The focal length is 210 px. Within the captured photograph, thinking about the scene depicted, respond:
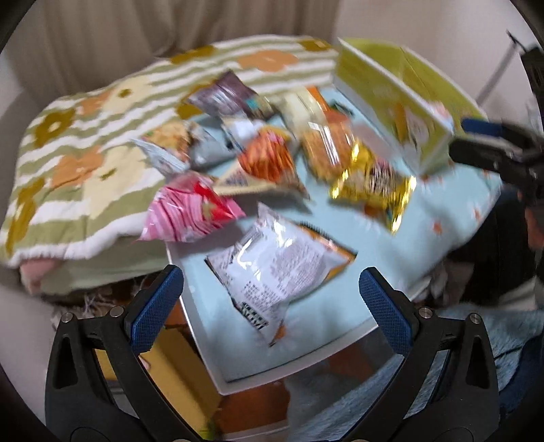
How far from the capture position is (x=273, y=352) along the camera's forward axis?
18.8 centimetres

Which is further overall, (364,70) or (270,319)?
(364,70)

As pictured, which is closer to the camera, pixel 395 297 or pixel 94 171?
pixel 395 297

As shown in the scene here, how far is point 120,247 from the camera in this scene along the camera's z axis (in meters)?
0.446

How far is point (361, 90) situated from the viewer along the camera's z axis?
34.8 cm

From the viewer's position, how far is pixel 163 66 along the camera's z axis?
2.662 feet

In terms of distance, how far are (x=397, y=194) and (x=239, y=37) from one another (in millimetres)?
1440

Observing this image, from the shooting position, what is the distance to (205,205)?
0.602 ft

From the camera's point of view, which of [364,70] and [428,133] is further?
[364,70]

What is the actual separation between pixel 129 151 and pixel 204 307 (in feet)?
1.961

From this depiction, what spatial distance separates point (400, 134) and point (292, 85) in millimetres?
584

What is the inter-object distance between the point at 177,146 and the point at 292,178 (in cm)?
15.0

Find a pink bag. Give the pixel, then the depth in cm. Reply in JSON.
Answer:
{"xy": [190, 211], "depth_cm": 18.5}

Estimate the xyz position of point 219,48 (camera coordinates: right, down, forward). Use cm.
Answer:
(-29.7, -89.1, 88.8)

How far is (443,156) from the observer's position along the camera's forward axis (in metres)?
0.271

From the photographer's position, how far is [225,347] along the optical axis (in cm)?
19.0

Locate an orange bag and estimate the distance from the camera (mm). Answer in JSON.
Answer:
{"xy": [268, 160], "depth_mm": 217}

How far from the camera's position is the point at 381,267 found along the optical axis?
23.7 centimetres

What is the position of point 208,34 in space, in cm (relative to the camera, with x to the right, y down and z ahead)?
(-42.0, -113.3, 97.0)
